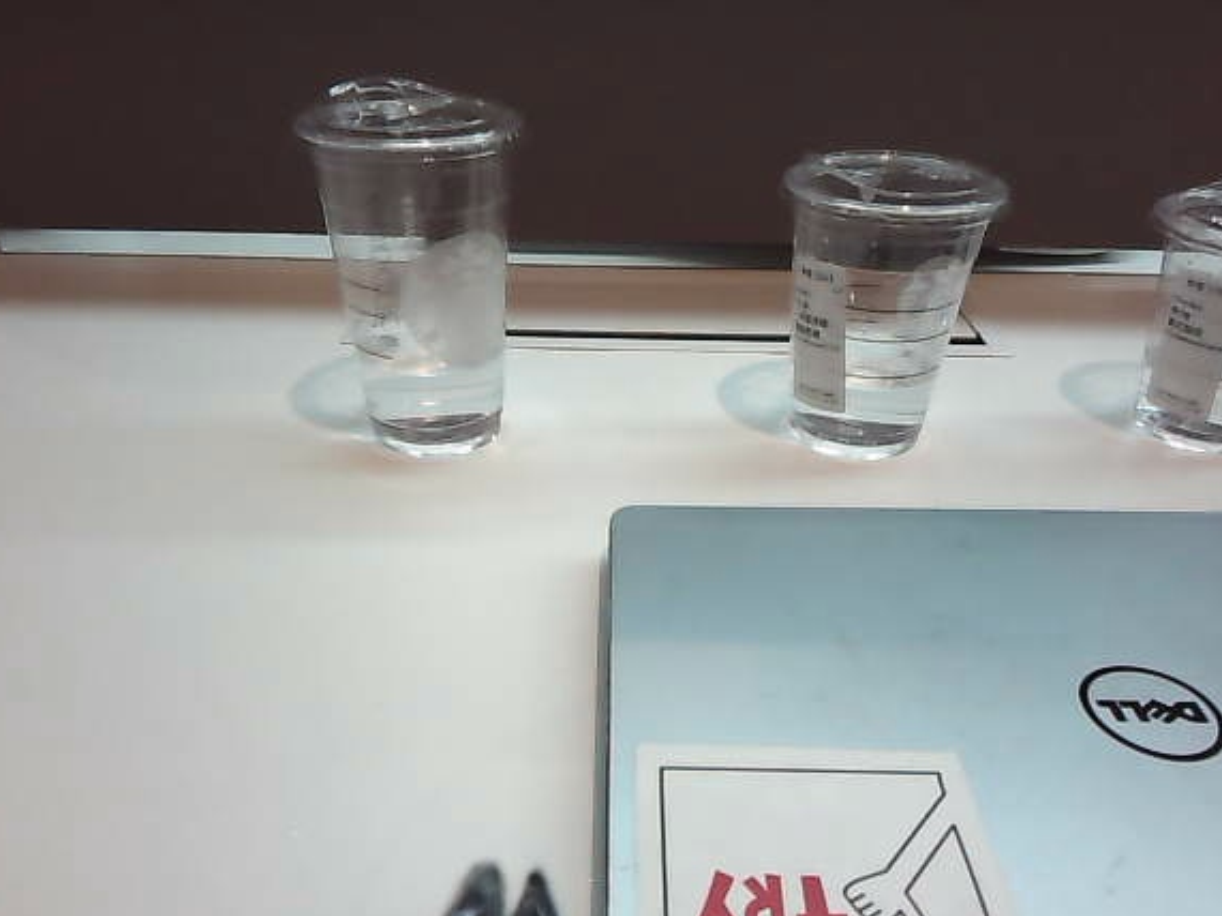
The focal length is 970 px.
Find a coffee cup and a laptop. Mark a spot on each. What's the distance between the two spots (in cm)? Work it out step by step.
Coffee cup: pixel (887, 298), depth: about 41.5 cm
Laptop: pixel (934, 640), depth: about 32.0 cm
Gap across the image: about 13.5 cm
Depth gap = 41.5 - 32.0 = 9.5 cm
Distance = sqrt(gap across the image^2 + depth gap^2) = sqrt(13.5^2 + 9.5^2) = 16.5 cm
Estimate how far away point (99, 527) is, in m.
0.41
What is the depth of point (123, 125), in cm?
66.2
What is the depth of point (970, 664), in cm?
30.9
